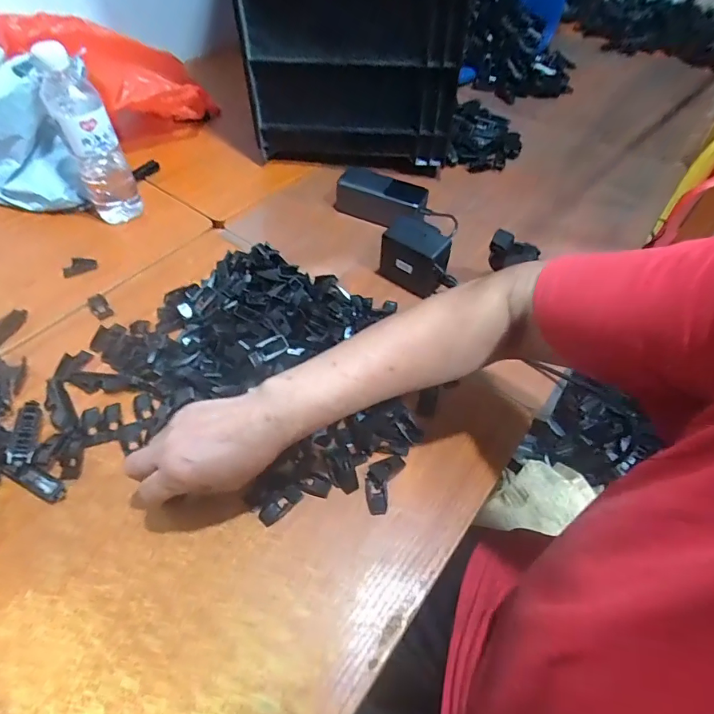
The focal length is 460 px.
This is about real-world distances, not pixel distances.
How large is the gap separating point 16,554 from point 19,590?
0.031 meters

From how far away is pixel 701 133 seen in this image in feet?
3.940

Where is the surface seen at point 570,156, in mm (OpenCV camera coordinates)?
(477, -448, 1023)

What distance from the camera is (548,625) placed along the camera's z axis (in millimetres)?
298

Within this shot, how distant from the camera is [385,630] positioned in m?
0.365

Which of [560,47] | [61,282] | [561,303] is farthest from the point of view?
[560,47]

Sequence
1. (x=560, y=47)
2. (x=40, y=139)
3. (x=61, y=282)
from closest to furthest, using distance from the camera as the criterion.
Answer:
1. (x=61, y=282)
2. (x=40, y=139)
3. (x=560, y=47)

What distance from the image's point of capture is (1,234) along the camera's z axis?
2.098 feet

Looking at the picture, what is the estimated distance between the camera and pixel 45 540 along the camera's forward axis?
39.3 cm

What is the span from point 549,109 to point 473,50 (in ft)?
0.929

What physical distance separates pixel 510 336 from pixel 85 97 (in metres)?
0.585

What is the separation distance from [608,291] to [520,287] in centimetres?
6.9

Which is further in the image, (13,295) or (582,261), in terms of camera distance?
(13,295)

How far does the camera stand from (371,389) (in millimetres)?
373

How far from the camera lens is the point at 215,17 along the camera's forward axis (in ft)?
3.552

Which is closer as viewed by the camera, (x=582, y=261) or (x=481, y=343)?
(x=582, y=261)

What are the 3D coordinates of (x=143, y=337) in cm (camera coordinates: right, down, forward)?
(-24.3, -2.2, 52.3)

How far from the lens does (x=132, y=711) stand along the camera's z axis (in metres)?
0.327

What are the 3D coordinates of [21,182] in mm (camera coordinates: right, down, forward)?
(-463, -241, 634)

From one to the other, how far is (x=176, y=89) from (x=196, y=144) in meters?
0.084

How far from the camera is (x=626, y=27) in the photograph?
4.956 ft

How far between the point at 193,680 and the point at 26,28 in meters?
0.934

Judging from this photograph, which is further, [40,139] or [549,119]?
[549,119]
